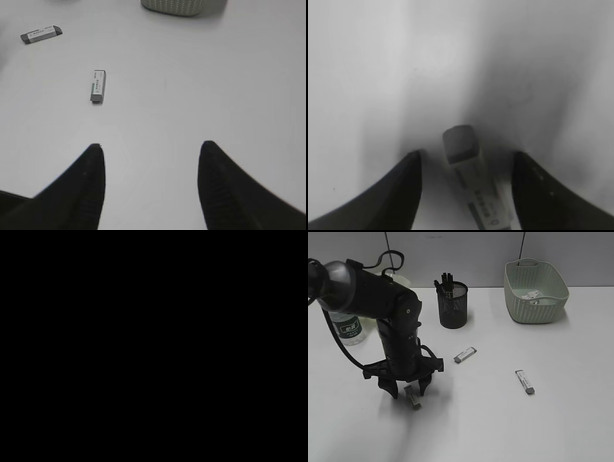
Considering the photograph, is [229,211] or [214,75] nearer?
[229,211]

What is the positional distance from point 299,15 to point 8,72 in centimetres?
50.8

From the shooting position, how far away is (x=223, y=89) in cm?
42.7

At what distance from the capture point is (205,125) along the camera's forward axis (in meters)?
0.393

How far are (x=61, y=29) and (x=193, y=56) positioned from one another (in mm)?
229

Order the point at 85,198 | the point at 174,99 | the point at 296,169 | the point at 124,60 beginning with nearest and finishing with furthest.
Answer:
the point at 85,198, the point at 296,169, the point at 174,99, the point at 124,60

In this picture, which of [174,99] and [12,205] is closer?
[12,205]

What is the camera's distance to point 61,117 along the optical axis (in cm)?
39.4

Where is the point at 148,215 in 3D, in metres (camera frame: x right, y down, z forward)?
(-0.005, 0.113, 0.327)

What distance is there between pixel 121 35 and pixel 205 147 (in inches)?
16.01

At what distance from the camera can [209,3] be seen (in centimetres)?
53.8

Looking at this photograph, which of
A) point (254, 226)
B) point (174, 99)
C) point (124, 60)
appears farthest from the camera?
point (124, 60)

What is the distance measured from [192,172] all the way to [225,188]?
0.273 m

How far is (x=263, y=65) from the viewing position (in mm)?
455

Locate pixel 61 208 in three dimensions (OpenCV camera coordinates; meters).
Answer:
(-0.023, 0.024, 0.075)

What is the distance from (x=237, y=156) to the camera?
36.9 cm

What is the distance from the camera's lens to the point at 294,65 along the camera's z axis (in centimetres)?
45.7

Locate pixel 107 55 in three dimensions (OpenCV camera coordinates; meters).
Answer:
(-0.073, -0.096, 0.459)

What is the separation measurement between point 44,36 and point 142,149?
258mm

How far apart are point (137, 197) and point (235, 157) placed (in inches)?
5.27

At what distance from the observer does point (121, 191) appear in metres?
0.341

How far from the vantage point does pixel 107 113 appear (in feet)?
1.308

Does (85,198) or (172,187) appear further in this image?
(172,187)
